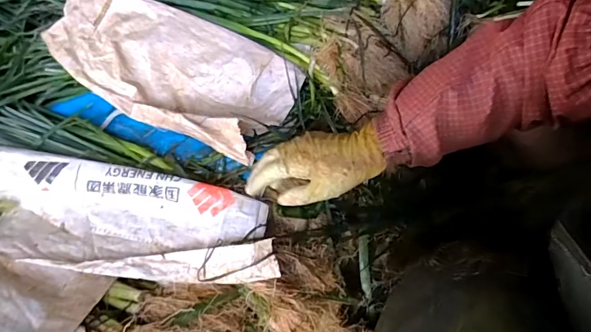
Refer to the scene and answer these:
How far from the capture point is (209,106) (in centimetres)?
65.1

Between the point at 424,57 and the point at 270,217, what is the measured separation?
435 millimetres

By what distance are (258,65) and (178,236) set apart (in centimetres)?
30.4

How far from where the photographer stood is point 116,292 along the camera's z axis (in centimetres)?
48.9

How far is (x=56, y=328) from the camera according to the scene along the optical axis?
1.423 ft

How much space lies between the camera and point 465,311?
0.794ft

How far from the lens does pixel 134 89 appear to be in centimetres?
64.4

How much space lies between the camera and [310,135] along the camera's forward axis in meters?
0.428

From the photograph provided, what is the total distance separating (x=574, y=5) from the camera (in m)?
0.294

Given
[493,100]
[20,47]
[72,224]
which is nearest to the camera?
[493,100]

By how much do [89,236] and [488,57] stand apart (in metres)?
0.552

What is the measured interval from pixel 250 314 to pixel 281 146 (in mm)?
231

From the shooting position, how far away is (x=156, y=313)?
1.519 feet

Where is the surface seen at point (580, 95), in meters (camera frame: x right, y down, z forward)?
(0.227, -0.056, 0.309)

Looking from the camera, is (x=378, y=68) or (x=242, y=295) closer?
(x=242, y=295)

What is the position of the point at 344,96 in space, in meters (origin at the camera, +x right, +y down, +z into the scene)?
(0.079, -0.111, 0.616)

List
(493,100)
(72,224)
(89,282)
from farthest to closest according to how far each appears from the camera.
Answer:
1. (72,224)
2. (89,282)
3. (493,100)

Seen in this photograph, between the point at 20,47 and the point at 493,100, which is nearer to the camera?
the point at 493,100

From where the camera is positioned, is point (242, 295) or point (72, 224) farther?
point (72, 224)

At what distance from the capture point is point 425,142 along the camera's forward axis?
0.377 meters

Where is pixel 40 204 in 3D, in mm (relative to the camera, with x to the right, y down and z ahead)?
(-403, 61, 594)

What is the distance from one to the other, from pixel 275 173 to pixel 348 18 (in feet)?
1.253

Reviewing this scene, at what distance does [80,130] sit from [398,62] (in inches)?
21.64
